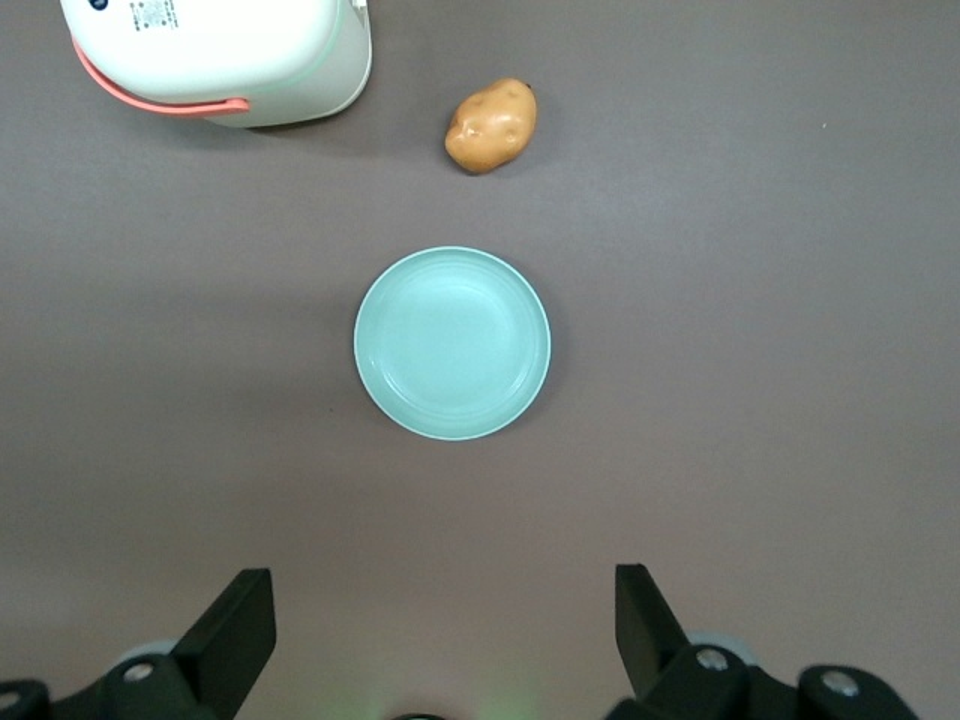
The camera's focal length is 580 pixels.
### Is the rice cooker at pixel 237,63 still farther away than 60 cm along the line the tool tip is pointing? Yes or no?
No

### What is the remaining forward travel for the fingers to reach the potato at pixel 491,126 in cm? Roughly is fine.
~39 cm

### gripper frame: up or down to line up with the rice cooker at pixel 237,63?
Up

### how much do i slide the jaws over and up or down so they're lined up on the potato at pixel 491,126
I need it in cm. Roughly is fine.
1 cm right / 21 cm up

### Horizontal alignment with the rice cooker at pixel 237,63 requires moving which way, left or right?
Left

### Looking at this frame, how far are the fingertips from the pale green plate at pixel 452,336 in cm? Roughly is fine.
~45 cm

